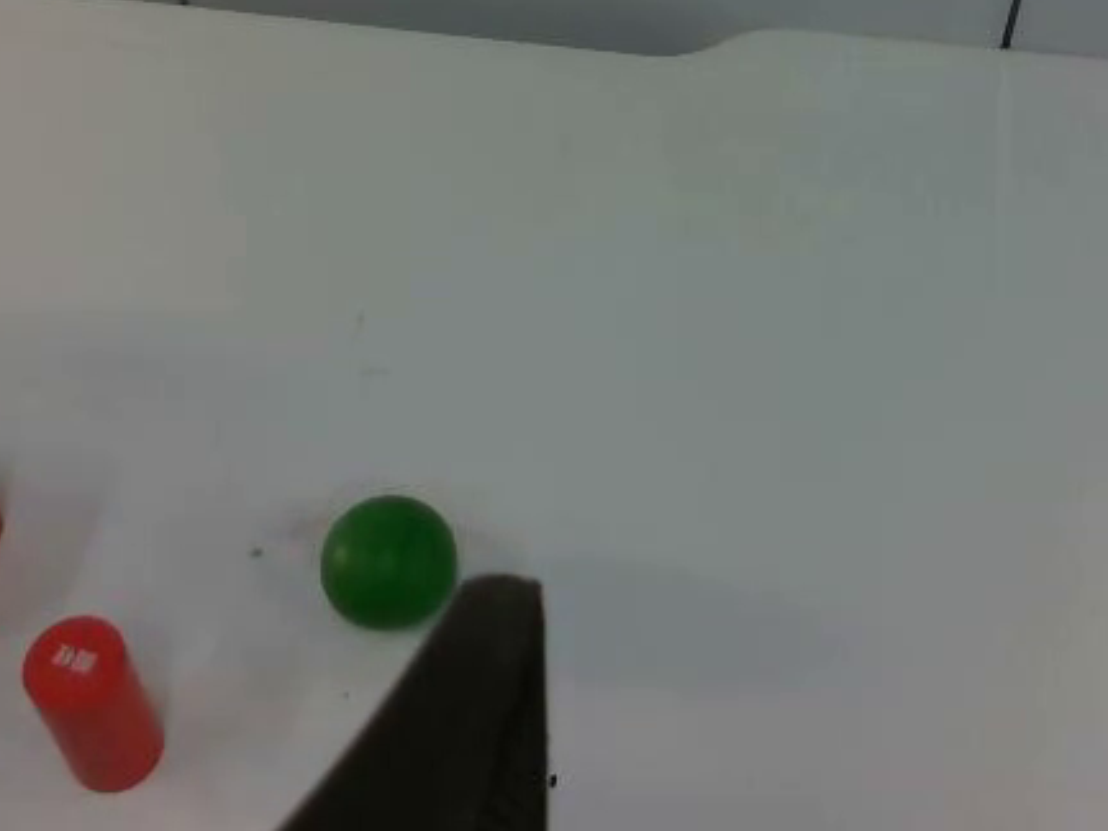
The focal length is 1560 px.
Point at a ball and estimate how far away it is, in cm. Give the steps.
Location: (388, 565)
Edges: (321, 562), (457, 562)
Size in pixels = 457 - 321 = 136 px
Real size ≈ 4.4 cm
Distance from the camera = focal length · real size / size in pixels = 1560 · 4.4 / 136 = 50.5 cm
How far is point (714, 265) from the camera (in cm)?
64.2
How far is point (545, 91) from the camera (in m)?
0.715
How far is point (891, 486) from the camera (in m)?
0.569
